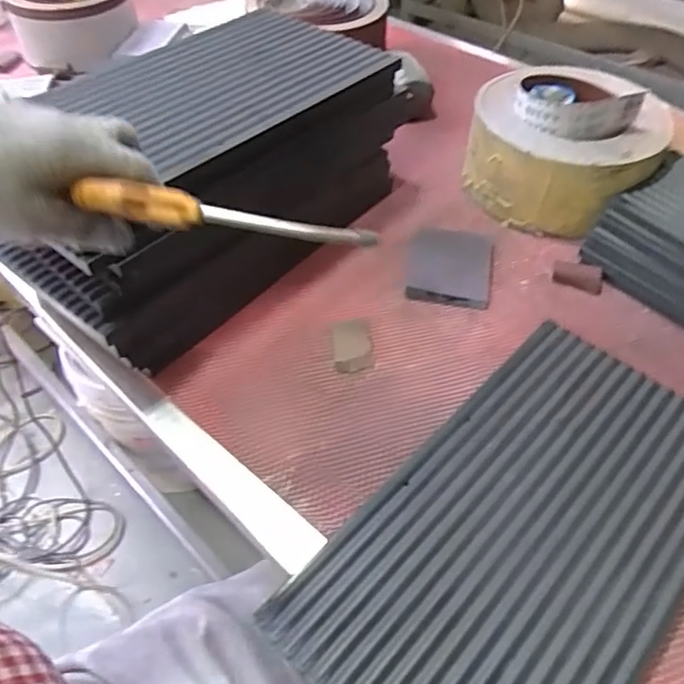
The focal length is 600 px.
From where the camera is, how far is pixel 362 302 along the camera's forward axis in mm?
716

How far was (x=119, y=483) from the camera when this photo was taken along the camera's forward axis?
1.40 metres

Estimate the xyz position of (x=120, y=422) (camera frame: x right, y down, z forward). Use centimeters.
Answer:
(-42.3, 15.4, 114.8)

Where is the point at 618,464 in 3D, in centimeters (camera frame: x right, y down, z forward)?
(26.0, 11.4, 56.5)

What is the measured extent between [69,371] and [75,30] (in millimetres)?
617

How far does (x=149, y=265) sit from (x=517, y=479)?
39.7 centimetres

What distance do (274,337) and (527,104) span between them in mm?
442

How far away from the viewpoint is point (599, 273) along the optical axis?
0.72m

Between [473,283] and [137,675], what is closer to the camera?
[137,675]

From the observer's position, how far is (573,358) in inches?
25.40

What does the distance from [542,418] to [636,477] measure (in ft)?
0.32

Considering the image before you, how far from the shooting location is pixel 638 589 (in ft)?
1.60

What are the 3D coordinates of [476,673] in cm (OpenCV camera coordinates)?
(9.9, 24.4, 44.8)

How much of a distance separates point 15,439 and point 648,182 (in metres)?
1.46

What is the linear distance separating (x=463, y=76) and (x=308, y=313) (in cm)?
69.4

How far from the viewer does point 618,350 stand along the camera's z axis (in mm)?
680

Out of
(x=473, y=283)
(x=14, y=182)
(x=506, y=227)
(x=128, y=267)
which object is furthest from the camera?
(x=506, y=227)

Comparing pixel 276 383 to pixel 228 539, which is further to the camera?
pixel 228 539

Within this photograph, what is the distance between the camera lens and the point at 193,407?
62.1 centimetres

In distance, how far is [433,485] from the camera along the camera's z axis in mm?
548

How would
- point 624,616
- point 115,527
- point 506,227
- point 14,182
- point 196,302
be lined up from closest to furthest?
point 14,182, point 624,616, point 196,302, point 506,227, point 115,527

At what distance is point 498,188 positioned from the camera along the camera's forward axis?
0.79 m

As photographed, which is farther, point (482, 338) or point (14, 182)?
point (482, 338)
